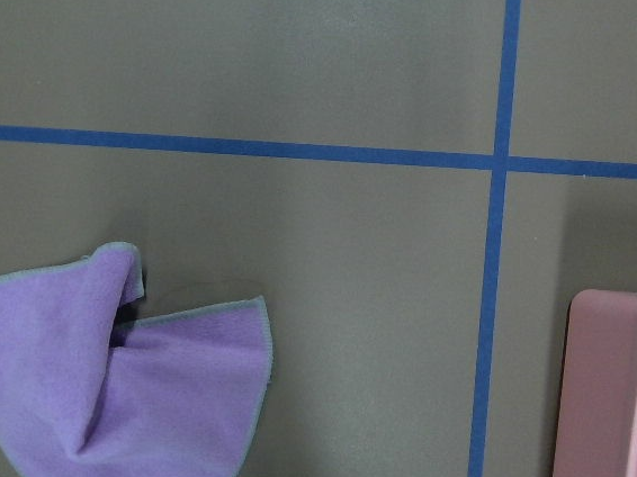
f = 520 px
Pixel column 229, row 146 is how far from the camera, in centimeters?
34

Is pixel column 452, row 80 more distant from the camera than 20cm?
Yes.

Compute the depth of pixel column 15, row 206 in camera coordinates. Report lengths in centimeters.
35

How far from the camera would you say pixel column 126, row 214 is, in centimeters?
35

Kindly provide the distance between pixel column 102, row 306 and pixel column 126, row 214. Report lengths in centimeters.
7

Find out if pixel column 369, row 341 is farther than 50cm from the camera
No.

